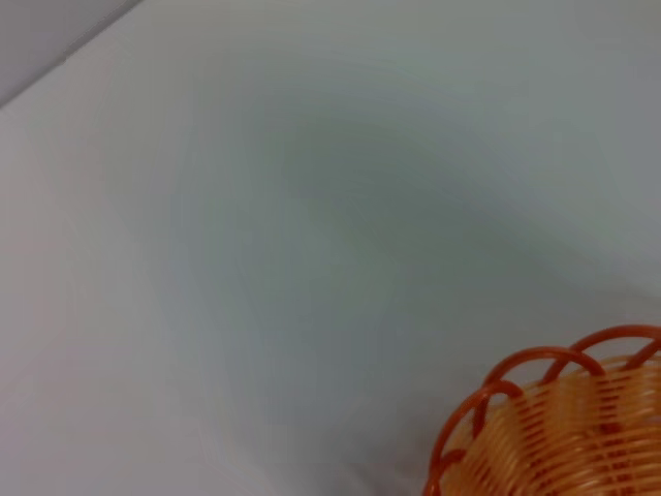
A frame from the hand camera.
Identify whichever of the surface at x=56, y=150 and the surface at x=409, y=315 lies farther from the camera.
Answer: the surface at x=56, y=150
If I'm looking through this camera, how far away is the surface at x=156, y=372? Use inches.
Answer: 9.2 in
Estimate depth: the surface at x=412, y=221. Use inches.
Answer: 10.3 in
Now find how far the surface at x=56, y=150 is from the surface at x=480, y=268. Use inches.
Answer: 7.5 in
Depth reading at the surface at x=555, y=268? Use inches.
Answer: 9.9 in
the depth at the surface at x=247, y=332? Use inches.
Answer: 9.5 in
